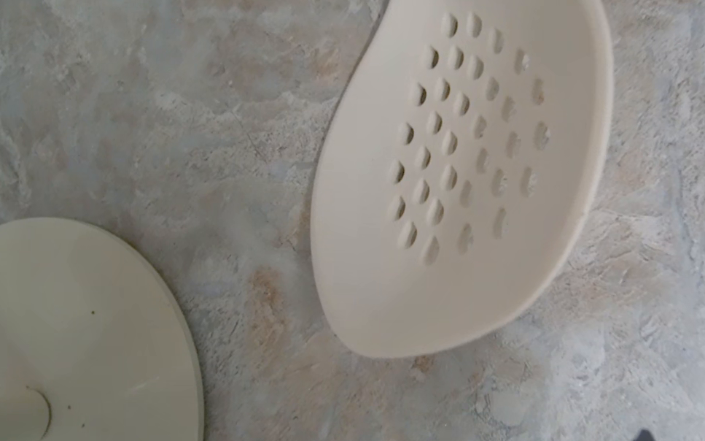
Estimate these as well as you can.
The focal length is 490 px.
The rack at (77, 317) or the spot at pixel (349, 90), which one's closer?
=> The spot at pixel (349, 90)
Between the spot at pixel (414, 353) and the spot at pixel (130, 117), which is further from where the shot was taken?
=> The spot at pixel (130, 117)
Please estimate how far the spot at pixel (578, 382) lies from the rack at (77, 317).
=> 179 millimeters
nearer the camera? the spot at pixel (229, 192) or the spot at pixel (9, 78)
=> The spot at pixel (229, 192)
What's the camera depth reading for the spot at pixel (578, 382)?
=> 147 millimeters
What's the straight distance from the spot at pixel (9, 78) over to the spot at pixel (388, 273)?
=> 170 millimeters
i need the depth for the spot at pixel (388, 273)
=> 161 millimeters
